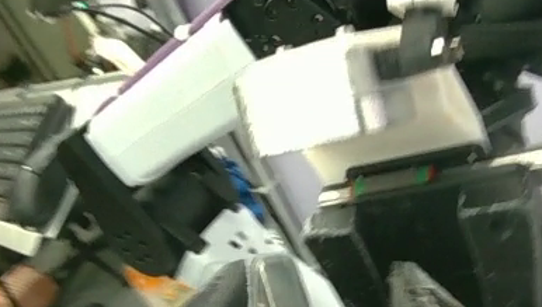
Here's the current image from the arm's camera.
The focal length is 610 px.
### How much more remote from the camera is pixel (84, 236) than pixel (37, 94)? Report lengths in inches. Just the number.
94.5

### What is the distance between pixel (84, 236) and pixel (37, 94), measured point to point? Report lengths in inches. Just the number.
99.9

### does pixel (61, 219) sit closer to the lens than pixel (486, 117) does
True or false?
False

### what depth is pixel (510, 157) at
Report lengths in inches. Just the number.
7.4

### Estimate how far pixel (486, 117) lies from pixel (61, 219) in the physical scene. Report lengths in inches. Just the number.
17.6

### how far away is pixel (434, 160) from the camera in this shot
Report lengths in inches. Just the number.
7.8

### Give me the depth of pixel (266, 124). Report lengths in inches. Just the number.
6.8

